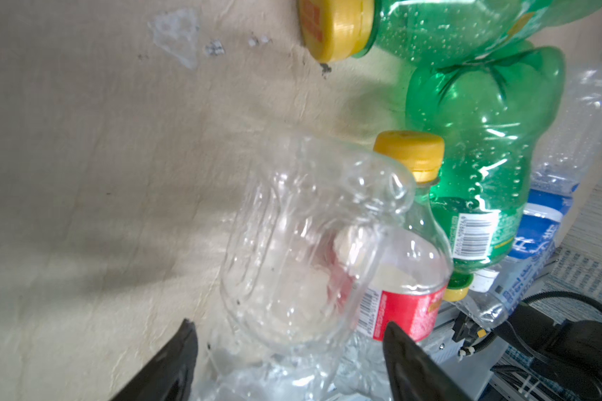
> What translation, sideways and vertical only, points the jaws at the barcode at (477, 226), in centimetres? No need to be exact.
10 to the right and 2 up
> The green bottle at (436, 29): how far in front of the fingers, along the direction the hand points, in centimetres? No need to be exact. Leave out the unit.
4
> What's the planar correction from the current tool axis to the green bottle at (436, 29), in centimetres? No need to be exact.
6 to the right and 10 up
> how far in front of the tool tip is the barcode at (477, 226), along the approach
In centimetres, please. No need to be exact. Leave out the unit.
4
